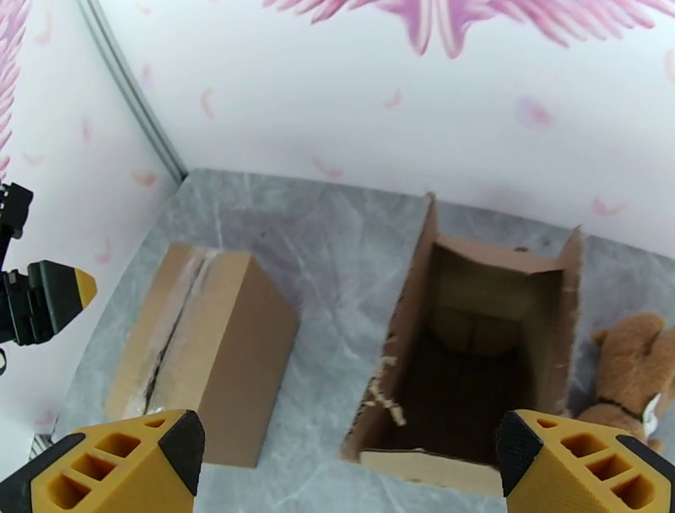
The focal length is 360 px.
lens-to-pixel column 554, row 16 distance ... 27 centimetres.
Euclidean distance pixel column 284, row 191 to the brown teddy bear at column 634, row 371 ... 64 centimetres.
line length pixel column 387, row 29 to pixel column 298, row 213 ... 35 centimetres.
